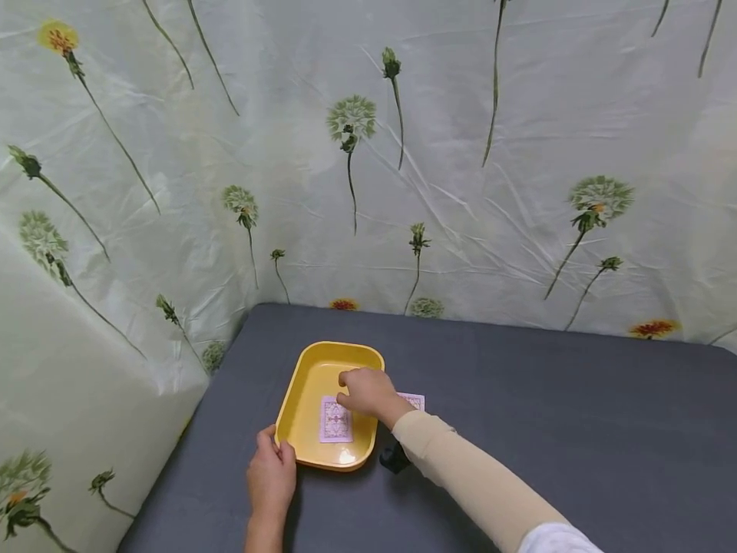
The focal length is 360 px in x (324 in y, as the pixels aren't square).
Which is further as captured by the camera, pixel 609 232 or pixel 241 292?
pixel 241 292

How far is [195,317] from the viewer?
701 mm

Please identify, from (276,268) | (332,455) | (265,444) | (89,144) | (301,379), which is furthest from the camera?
(276,268)

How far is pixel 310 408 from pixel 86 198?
52.0 cm

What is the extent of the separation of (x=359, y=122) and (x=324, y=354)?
1.543 feet

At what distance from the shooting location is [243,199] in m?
0.68

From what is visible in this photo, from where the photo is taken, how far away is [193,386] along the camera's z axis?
25.25 inches

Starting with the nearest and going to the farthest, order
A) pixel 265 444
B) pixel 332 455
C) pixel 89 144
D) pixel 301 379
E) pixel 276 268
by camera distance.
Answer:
1. pixel 89 144
2. pixel 265 444
3. pixel 332 455
4. pixel 301 379
5. pixel 276 268

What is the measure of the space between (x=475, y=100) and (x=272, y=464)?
636mm

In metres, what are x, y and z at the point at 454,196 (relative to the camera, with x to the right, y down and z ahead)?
(0.143, -0.150, 0.631)

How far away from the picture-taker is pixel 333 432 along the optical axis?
2.052 ft

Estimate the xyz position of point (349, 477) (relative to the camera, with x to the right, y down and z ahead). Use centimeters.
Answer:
(-3.2, 35.9, 57.8)

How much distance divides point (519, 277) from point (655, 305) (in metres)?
0.23

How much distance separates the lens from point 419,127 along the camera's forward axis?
1.838 feet

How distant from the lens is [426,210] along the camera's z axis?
26.01 inches

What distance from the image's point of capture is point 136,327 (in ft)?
1.68

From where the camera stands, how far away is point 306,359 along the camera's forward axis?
712 millimetres

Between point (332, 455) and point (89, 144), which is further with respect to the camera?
point (332, 455)

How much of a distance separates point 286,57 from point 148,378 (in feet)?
1.79

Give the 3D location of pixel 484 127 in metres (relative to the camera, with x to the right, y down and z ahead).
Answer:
(0.168, -0.241, 0.550)

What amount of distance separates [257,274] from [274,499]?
0.50m

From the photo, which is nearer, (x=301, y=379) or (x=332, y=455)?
(x=332, y=455)

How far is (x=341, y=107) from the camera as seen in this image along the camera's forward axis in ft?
1.82
